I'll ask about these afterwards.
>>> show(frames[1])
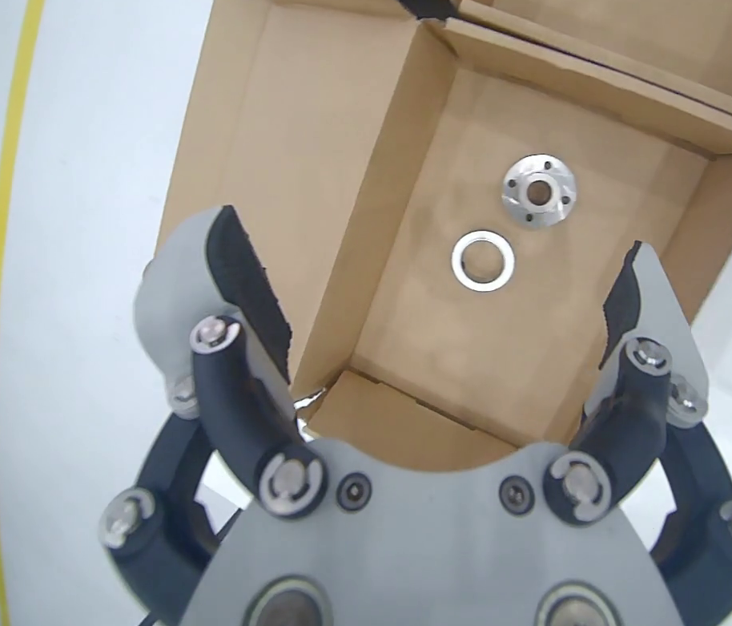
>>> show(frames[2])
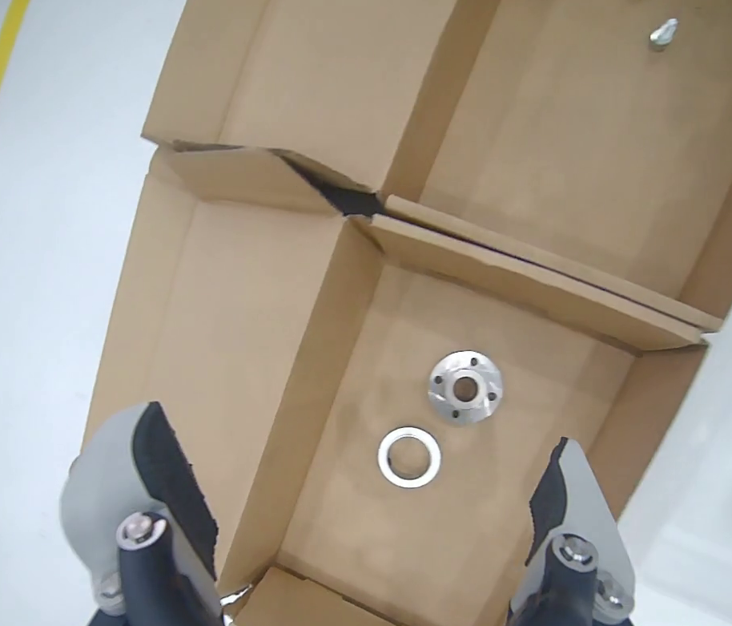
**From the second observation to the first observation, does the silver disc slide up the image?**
yes

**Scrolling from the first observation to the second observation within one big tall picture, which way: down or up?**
up

